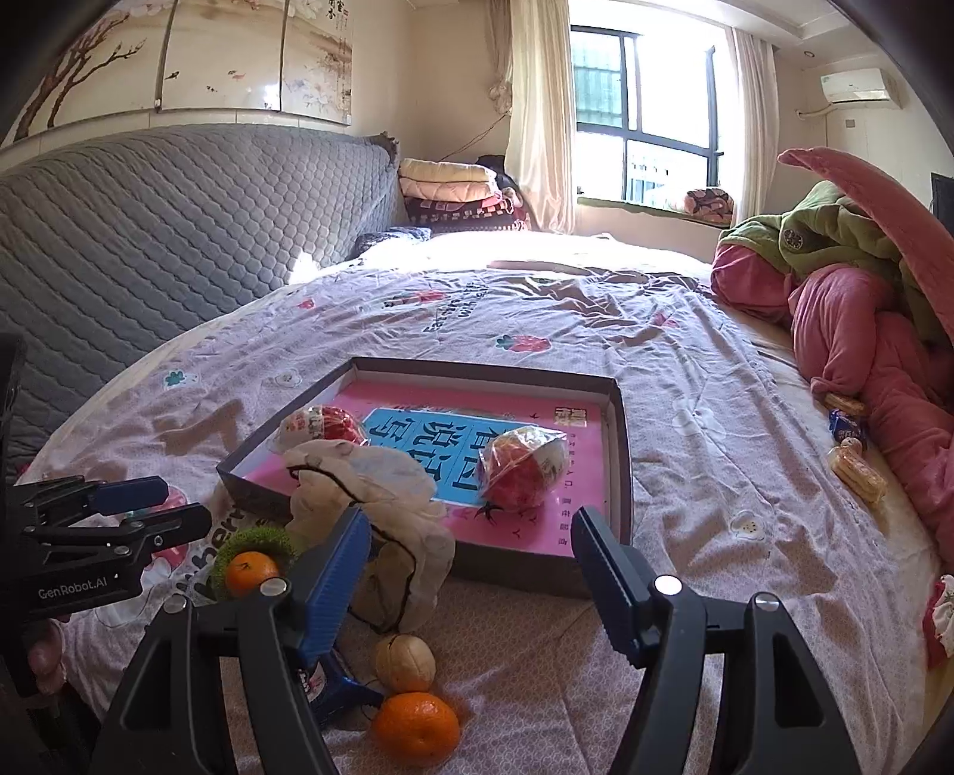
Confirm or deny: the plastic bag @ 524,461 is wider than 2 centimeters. Yes
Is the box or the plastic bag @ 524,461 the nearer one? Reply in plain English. Between the box and the plastic bag @ 524,461, the one more in the foreground is the box.
